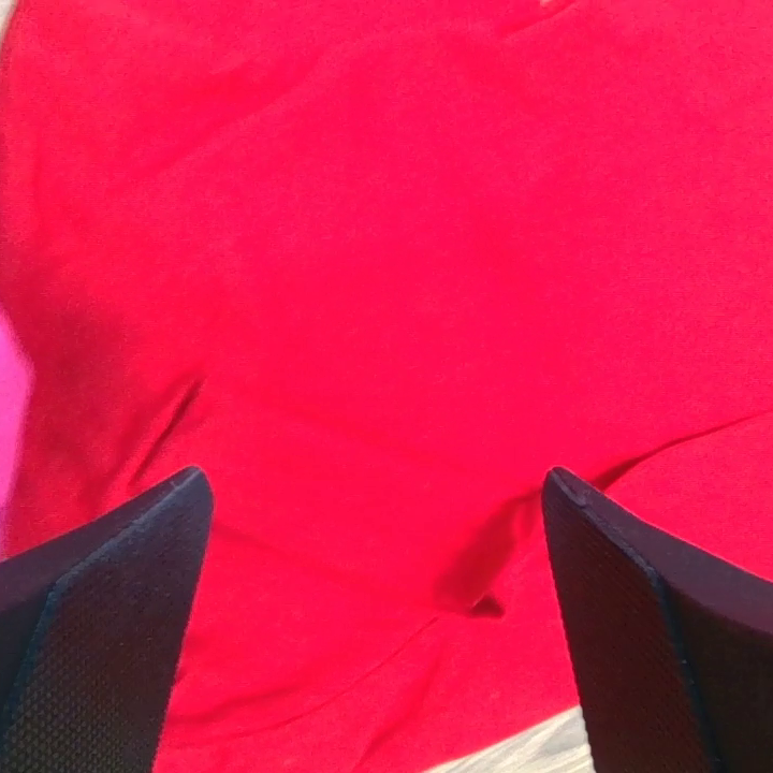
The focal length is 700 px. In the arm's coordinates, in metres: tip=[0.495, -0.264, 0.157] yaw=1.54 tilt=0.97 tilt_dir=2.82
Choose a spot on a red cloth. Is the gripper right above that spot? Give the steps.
Red cloth: pixel (420, 248)
Going straight down, the gripper lands at: (259, 457)
Offset right in the image ≈ 0.067 m
Offset up in the image ≈ 0.088 m
Image right, in the arm's axes = (cos(yaw), sin(yaw)) = (cos(1.54), sin(1.54)) = (0.031, 1.000)
Image up, in the arm's axes = (-sin(yaw), cos(yaw)) = (-1.000, 0.031)
Move = offset right · image right + offset up · image up = 0.067 · (0.031, 1.000) + 0.088 · (-1.000, 0.031) = (-0.086, 0.070) m
Target = tip + move = (0.495, -0.264) + (-0.086, 0.070) = (0.409, -0.194) m
Distance to move = √((-0.086)² + 0.070²) = 0.111 m
Lined up (within 0.02 m)? 0.111 ≥ 0.02, so no
